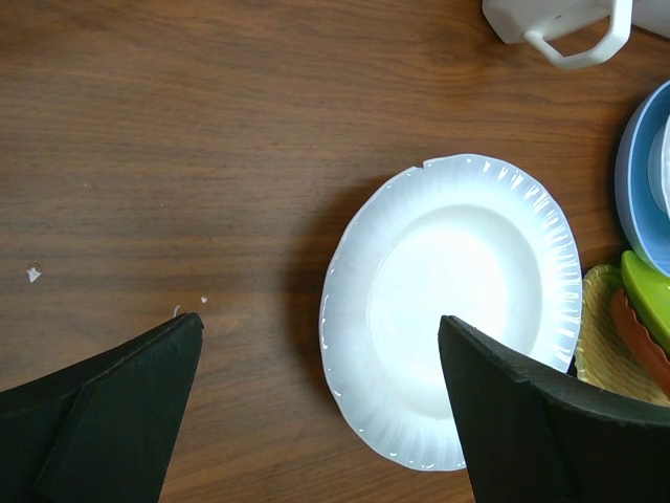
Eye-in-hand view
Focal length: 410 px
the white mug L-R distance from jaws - 0.14 m right
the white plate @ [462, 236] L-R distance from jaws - 0.10 m right
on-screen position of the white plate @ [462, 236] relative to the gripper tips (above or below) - above
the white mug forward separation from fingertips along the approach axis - 0.23 m
